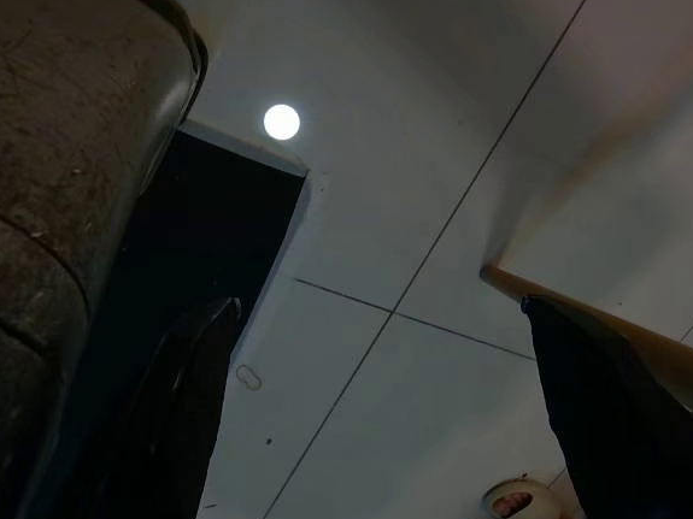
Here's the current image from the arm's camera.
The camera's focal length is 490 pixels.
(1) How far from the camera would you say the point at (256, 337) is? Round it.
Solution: 25 inches.
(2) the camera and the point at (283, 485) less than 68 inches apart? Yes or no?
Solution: Yes.
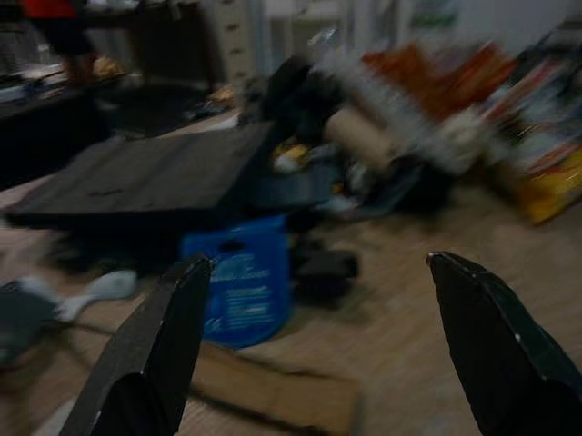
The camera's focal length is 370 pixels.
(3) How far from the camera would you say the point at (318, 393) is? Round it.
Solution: 8 inches.
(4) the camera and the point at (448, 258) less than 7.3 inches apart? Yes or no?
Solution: Yes.
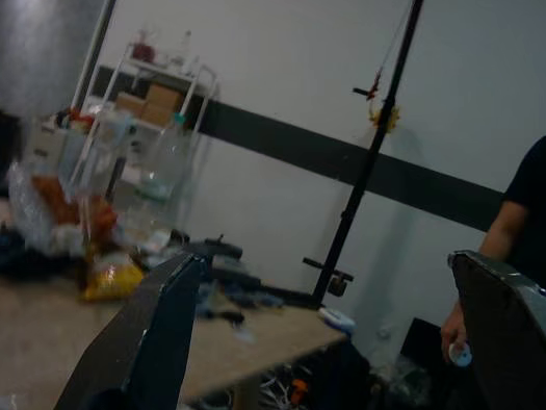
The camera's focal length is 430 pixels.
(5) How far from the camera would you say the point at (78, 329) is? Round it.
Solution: 18 inches.
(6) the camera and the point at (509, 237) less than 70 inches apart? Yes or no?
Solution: Yes.
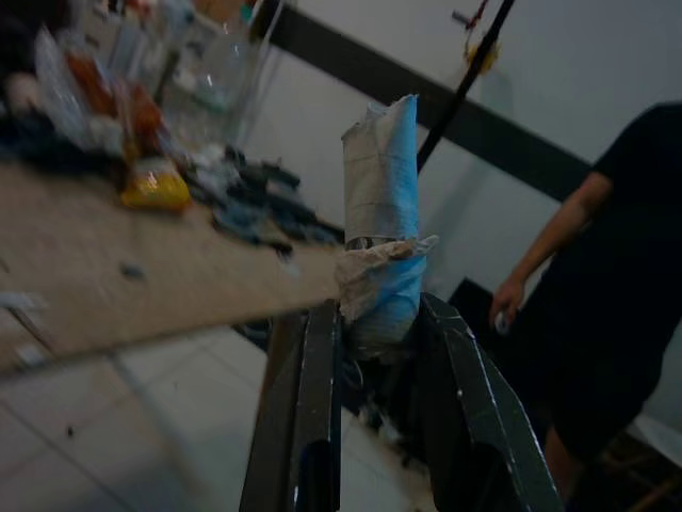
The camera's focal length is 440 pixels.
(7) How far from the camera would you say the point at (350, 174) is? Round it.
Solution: 4 inches.
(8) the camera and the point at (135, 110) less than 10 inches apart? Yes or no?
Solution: No.
